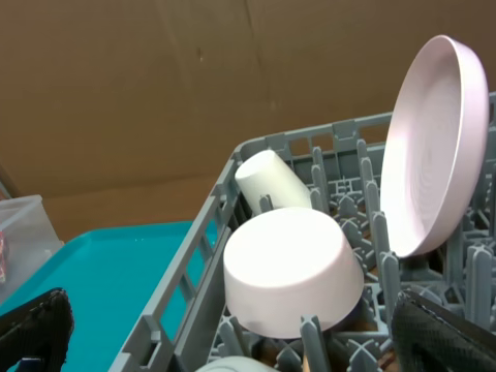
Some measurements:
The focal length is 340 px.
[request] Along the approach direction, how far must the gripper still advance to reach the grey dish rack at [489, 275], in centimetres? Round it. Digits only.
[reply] 9
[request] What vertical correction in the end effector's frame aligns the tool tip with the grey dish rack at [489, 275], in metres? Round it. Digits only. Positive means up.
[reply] -0.07
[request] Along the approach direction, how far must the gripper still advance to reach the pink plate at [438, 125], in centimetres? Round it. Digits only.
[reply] 22
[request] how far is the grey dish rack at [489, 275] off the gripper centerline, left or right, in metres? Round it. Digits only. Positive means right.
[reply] 0.16
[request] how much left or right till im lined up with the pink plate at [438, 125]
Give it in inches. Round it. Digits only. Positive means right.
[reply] 7
